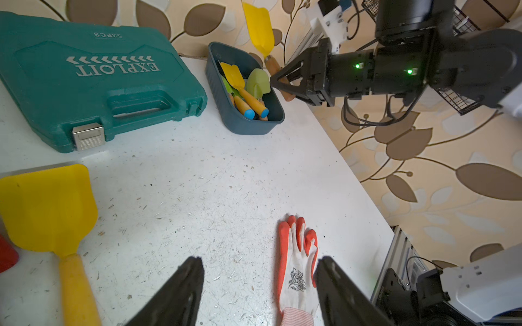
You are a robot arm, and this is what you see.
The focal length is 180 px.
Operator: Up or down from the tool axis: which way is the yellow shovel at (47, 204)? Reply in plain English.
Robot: In the end effector's frame, the vertical direction toward the yellow shovel at (47, 204) is down.
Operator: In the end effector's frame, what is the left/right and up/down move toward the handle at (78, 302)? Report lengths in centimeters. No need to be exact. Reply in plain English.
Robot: To line the gripper up with the handle at (78, 302) in its own frame, it should move 19 cm to the left and 12 cm down.
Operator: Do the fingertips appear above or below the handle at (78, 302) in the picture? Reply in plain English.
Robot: In the picture, the fingertips are above the handle at (78, 302).
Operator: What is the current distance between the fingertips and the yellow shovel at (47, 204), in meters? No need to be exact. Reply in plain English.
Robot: The gap between the jaw tips and the yellow shovel at (47, 204) is about 0.27 m.
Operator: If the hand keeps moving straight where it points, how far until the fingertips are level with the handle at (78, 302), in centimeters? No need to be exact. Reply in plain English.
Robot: The axial distance from the jaws to the handle at (78, 302) is 4 cm.
